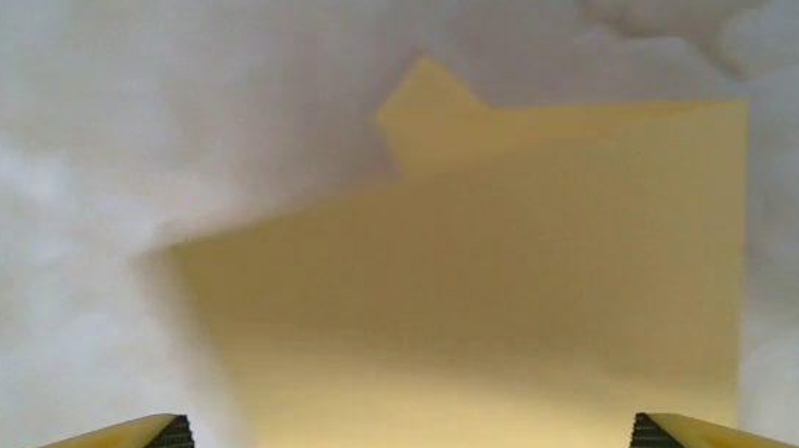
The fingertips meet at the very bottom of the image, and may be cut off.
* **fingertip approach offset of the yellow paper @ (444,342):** 0.045 metres
